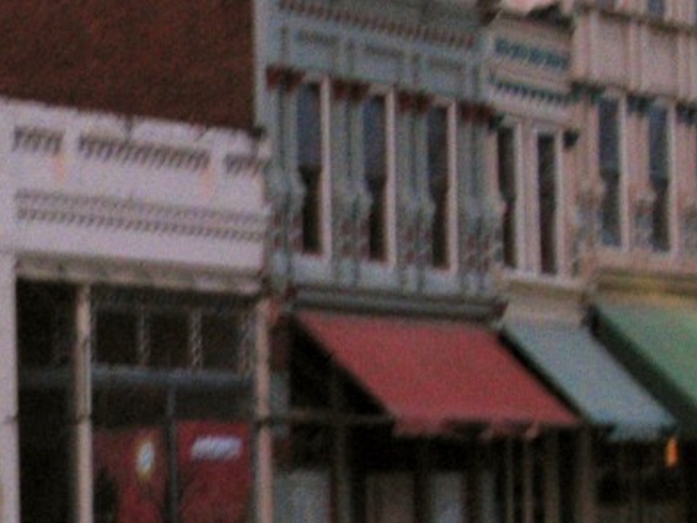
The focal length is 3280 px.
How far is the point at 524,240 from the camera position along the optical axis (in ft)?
142

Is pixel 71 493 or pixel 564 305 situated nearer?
pixel 71 493

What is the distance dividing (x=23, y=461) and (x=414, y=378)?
22.1 feet

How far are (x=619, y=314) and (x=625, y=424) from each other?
10.5 feet

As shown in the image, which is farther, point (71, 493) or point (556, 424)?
point (556, 424)

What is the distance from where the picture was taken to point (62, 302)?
3365 cm

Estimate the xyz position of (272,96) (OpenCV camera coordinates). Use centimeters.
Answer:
(-86, -187, 3720)

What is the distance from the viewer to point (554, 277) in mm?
44076

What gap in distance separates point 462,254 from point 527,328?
75.6 inches

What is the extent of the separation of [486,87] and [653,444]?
6.85 m

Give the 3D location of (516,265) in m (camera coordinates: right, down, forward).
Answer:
(2.20, 0.04, 43.16)

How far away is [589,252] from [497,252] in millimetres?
3015

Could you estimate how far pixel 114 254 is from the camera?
112 feet

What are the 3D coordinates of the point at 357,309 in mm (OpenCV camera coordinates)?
(105, 569, 39070)

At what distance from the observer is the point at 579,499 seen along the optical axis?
145 ft

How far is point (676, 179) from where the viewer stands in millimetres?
47894

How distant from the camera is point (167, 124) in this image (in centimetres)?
3511

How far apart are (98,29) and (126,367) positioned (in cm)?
532

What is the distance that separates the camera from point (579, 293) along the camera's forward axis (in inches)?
1760

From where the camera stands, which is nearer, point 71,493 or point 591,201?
point 71,493

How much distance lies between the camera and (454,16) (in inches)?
1625
